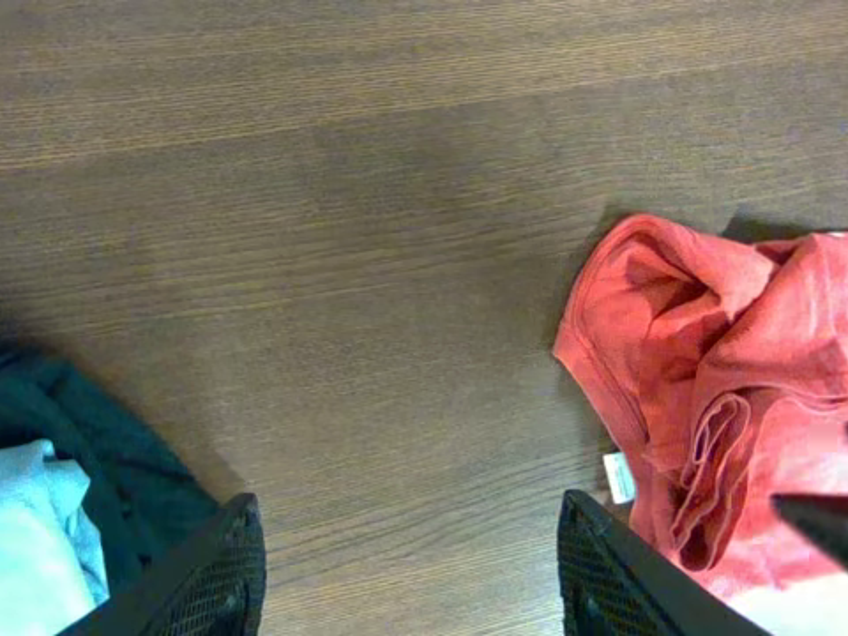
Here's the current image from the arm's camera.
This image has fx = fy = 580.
Input: If you want to line up with the small white neck label at (622, 476), is it a left or a right move?
Output: Right
Input: If you want to line up with the folded T-shirt at (767, 370), is it a left or a right move?
Output: Right
Input: If you want to line up with the dark garment at (43, 416), is it a left or a right move?
Output: Left
Input: How much reach is still needed along the approach axis to get level with the dark garment at (43, 416)?
Output: Approximately 0.154m
Input: what's the forward distance to the folded T-shirt at (767, 370) from the fingertips along the gripper's axis
Output: Approximately 0.239m
